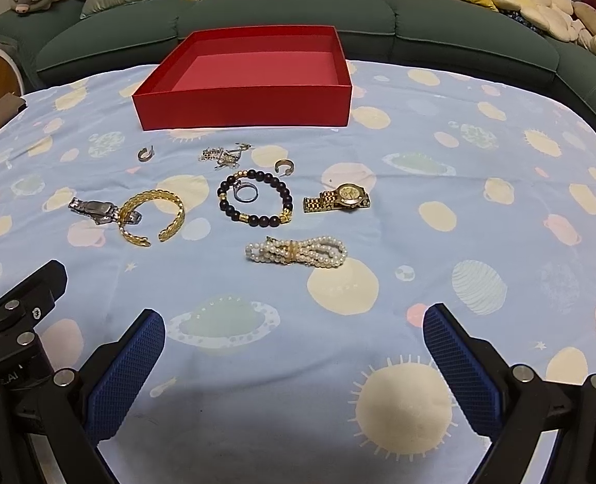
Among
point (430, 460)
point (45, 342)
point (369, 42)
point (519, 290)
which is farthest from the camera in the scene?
point (369, 42)

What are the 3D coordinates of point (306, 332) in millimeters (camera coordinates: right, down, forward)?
(5, 57, 194)

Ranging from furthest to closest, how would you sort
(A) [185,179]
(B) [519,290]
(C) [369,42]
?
1. (C) [369,42]
2. (A) [185,179]
3. (B) [519,290]

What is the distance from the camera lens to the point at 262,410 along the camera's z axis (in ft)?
0.54

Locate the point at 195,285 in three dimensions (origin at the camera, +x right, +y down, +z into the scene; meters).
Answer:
(-0.071, 0.031, 0.212)

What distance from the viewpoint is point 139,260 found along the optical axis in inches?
8.77

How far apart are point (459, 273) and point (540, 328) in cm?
8.4

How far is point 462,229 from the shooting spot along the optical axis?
24.1 centimetres

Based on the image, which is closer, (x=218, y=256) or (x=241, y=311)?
(x=241, y=311)

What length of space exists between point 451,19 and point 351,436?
1137mm

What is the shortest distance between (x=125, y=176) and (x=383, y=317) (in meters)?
0.27

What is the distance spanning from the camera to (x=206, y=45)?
1.465ft

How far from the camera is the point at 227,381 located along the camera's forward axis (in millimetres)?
173

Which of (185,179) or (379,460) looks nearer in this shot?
(379,460)

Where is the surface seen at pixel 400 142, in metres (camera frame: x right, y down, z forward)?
(0.108, -0.103, 0.310)

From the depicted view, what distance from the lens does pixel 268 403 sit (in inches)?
6.53

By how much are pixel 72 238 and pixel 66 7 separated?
153.6 cm

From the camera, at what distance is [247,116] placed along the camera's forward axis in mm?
315

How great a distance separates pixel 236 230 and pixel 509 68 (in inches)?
44.31

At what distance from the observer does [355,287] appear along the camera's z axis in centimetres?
21.2

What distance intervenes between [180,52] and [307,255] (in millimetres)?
387

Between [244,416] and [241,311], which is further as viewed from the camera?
[241,311]

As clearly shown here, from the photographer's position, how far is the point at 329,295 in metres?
0.21
